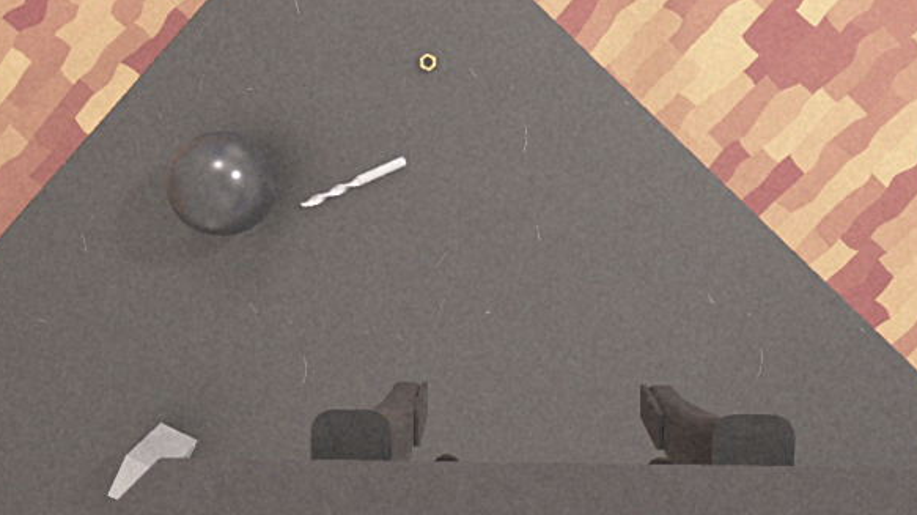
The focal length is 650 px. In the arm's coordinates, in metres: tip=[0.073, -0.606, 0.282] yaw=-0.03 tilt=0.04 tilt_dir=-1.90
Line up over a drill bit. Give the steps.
Drill bit: at (357, 180)
Spot straight below the gripper: (512, 207)
Offset right in the image ≈ -0.104 m
Offset up in the image ≈ 0.019 m
Image right, in the arm's axes = (cos(yaw), sin(yaw)) = (cos(-0.03), sin(-0.03)) = (1.000, -0.030)
Image up, in the arm's axes = (-sin(yaw), cos(yaw)) = (0.030, 1.000)
Move = offset right * image right + offset up * image up = -0.104 * (1.000, -0.030) + 0.019 * (0.030, 1.000) = (-0.103, 0.022) m
Goal = tip + move = (0.073, -0.606) + (-0.103, 0.022) = (-0.030, -0.584) m
Length of the move = sqrt((-0.103)^2 + 0.022^2) = 0.105 m
Lined up before moving (within 0.02 m)? 0.105 >= 0.02, so no
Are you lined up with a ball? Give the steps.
Ball: at (222, 183)
Spot straight below the gripper: (512, 207)
Offset right in the image ≈ -0.170 m
Offset up in the image ≈ 0.023 m
Image right, in the arm's axes = (cos(yaw), sin(yaw)) = (cos(-0.03), sin(-0.03)) = (1.000, -0.030)
Image up, in the arm's axes = (-sin(yaw), cos(yaw)) = (0.030, 1.000)
Move = offset right * image right + offset up * image up = -0.170 * (1.000, -0.030) + 0.023 * (0.030, 1.000) = (-0.169, 0.028) m
Goal = tip + move = (0.073, -0.606) + (-0.169, 0.028) = (-0.096, -0.578) m
Length of the move = sqrt((-0.169)^2 + 0.028^2) = 0.171 m
Lined up (within 0.02 m)? 0.171 >= 0.02, so no
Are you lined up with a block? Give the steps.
Block: at (147, 452)
Spot straight below the gripper: (512, 207)
Offset right in the image ≈ -0.240 m
Offset up in the image ≈ -0.160 m
Image right, in the arm's axes = (cos(yaw), sin(yaw)) = (cos(-0.03), sin(-0.03)) = (1.000, -0.030)
Image up, in the arm's axes = (-sin(yaw), cos(yaw)) = (0.030, 1.000)
Move = offset right * image right + offset up * image up = -0.240 * (1.000, -0.030) + (-0.160) * (0.030, 1.000) = (-0.245, -0.153) m
Goal = tip + move = (0.073, -0.606) + (-0.245, -0.153) = (-0.172, -0.759) m
Length of the move = sqrt((-0.245)^2 + (-0.153)^2) = 0.289 m
Lined up (within 0.02 m)? 0.289 >= 0.02, so no
